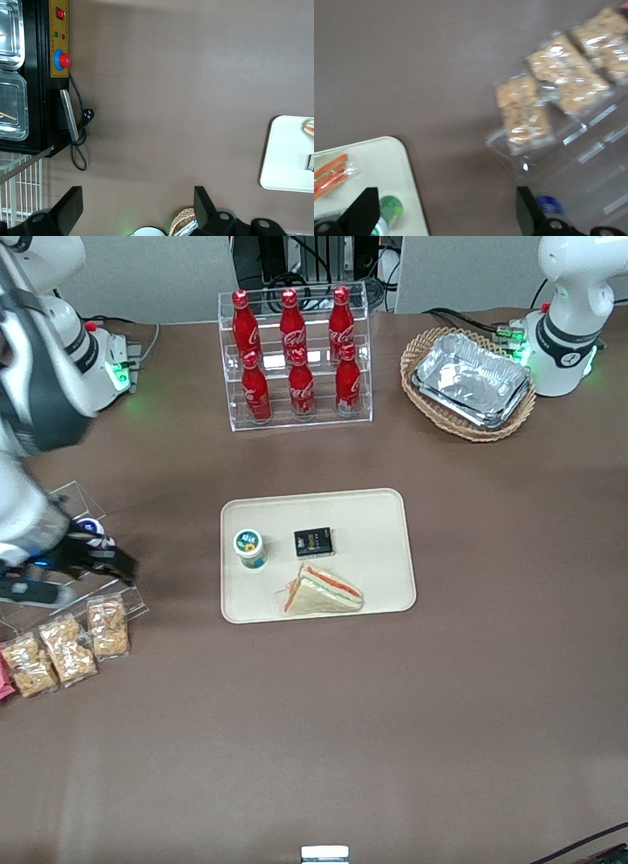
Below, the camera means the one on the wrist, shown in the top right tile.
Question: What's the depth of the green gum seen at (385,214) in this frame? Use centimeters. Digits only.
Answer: 40

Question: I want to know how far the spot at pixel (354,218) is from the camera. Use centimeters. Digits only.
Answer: 11

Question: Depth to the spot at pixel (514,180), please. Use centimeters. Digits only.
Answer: 42

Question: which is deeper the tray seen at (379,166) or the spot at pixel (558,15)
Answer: tray seen at (379,166)

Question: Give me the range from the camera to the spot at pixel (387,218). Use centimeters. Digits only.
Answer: 39

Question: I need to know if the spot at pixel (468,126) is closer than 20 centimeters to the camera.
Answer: no

